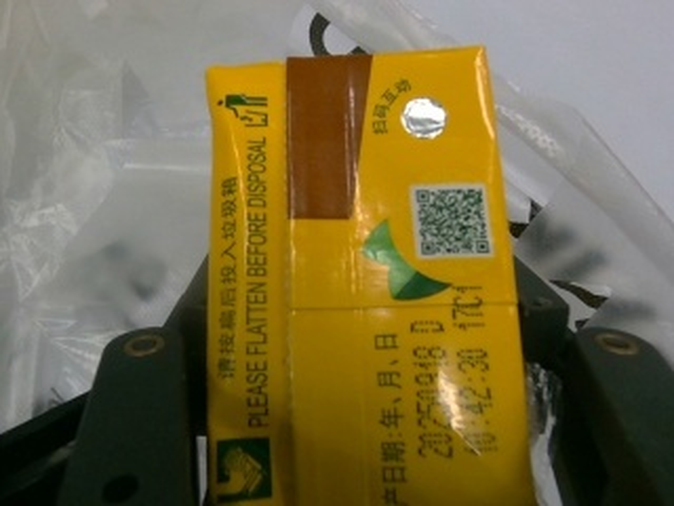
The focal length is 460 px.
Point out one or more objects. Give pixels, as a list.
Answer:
- yellow carton [378, 294]

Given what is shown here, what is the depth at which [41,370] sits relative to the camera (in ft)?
0.483

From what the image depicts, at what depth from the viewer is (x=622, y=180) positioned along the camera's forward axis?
0.574 feet

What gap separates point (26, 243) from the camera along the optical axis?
142 millimetres

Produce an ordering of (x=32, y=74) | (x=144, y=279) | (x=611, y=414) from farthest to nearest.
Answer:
(x=144, y=279) > (x=32, y=74) > (x=611, y=414)

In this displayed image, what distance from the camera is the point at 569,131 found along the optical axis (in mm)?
179

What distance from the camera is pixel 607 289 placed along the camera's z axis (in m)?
0.129

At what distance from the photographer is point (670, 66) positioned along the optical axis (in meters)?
0.186

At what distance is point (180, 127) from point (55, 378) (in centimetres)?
9.5

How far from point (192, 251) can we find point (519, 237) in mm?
107

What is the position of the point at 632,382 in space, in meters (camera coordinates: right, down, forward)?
(0.041, 0.018, 0.064)

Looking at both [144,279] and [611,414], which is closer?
[611,414]

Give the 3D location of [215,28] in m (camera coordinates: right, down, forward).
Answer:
(-0.045, -0.084, 0.169)

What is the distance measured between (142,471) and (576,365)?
0.062m

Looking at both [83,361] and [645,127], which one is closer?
[83,361]

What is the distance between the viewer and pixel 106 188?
0.495 ft

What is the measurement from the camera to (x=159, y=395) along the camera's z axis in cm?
6.1

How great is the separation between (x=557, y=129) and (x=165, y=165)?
0.487 ft
